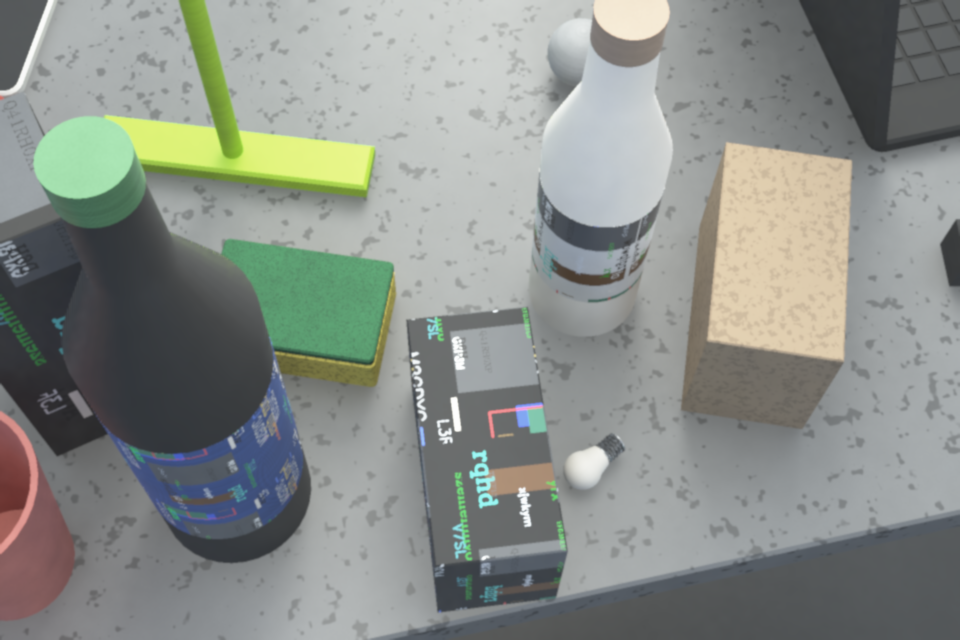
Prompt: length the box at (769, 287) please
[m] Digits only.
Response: 0.140

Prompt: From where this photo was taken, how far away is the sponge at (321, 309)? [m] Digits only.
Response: 0.669

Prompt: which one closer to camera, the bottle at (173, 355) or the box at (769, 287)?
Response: bottle

